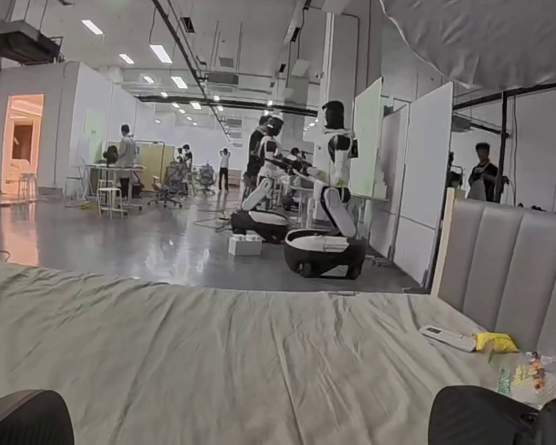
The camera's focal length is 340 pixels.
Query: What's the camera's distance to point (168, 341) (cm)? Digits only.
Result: 64
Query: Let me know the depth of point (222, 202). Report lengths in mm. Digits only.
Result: 6693
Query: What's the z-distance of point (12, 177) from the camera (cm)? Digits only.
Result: 588
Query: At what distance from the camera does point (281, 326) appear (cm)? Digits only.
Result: 79
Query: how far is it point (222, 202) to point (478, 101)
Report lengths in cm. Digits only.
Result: 716
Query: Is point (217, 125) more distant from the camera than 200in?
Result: Yes.
